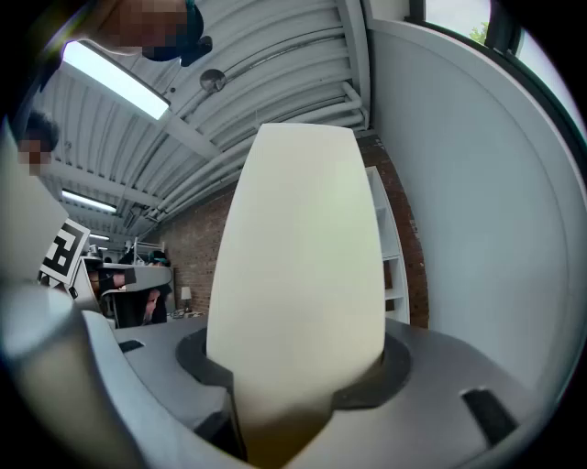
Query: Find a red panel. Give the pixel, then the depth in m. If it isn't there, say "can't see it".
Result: can't see it
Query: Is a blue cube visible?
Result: No
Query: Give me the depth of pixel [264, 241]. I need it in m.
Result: In this image, the depth of pixel [264, 241] is roughly 0.068 meters.
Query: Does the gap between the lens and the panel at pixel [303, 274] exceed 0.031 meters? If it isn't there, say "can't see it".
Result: Yes
